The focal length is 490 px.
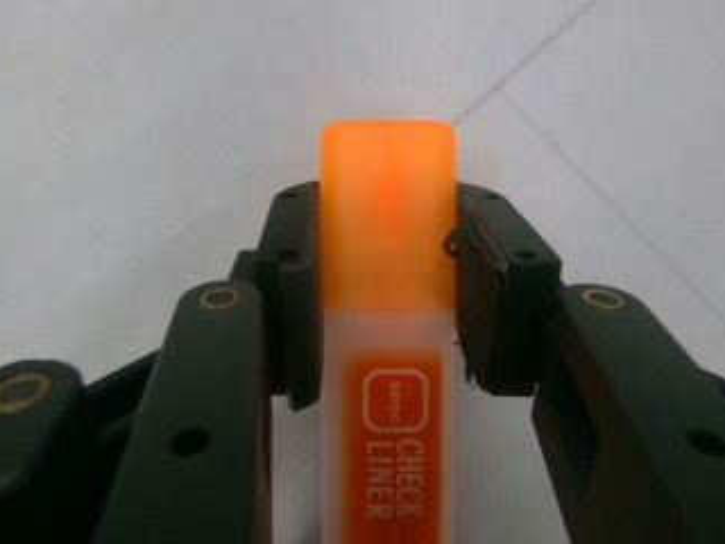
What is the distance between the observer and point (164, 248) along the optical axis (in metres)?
0.116

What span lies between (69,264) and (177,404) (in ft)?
0.267

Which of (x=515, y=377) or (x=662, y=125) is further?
(x=662, y=125)

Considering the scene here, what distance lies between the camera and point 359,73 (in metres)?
0.118

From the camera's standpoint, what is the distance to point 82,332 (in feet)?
0.377

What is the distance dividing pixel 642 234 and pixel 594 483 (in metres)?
0.072

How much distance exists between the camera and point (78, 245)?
0.116 metres

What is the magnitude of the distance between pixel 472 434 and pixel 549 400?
0.133 feet

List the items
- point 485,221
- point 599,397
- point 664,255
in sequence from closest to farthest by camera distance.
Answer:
point 599,397 → point 485,221 → point 664,255

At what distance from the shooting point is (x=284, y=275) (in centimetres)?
7.3

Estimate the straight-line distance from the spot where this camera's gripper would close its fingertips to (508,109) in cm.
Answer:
4.7

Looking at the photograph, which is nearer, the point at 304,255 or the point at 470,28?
the point at 304,255

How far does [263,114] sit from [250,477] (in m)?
0.093

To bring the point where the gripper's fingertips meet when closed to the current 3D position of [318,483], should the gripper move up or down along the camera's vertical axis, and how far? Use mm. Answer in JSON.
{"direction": "down", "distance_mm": 53}

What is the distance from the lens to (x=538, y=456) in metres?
0.111

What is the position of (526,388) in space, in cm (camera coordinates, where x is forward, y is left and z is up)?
(8.2, -2.7, -1.9)

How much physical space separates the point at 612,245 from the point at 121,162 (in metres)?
0.118

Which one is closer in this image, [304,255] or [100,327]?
[304,255]

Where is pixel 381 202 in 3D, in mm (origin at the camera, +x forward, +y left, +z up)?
(85, -3, 12)

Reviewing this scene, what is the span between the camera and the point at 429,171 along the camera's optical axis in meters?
0.085

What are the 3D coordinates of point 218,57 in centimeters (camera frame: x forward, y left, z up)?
(11.9, 3.5, 5.2)

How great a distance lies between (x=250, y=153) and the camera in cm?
11.7

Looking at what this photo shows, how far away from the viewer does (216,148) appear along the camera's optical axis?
11.8 centimetres

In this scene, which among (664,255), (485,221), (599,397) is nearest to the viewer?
(599,397)

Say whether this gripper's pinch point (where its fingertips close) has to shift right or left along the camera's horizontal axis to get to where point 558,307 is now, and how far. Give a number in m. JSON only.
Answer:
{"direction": "right", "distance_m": 0.027}

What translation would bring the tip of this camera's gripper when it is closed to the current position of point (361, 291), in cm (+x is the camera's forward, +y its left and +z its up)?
(-2.3, 0.2, -0.8)

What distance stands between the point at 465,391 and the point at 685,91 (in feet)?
0.284
